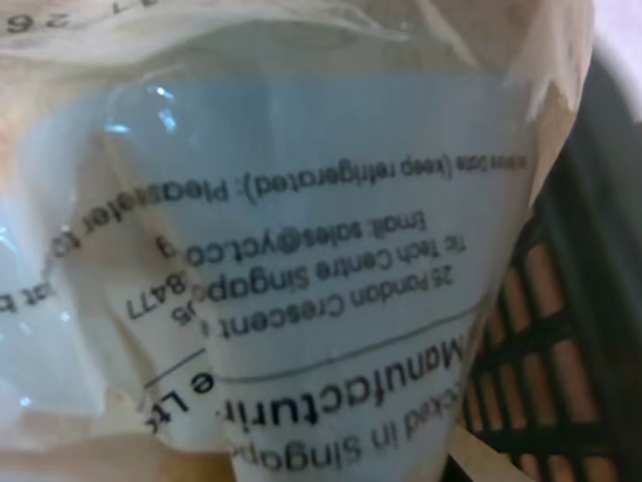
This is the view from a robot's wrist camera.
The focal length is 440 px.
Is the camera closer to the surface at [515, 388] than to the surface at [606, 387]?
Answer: no
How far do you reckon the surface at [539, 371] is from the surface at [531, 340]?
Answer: Looks like 11mm.
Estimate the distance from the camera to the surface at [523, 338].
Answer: 172mm from the camera.
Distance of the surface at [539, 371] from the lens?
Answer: I'd say 163mm.
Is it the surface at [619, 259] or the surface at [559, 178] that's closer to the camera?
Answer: I'd say the surface at [619, 259].
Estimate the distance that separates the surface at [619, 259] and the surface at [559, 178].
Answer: approx 34mm
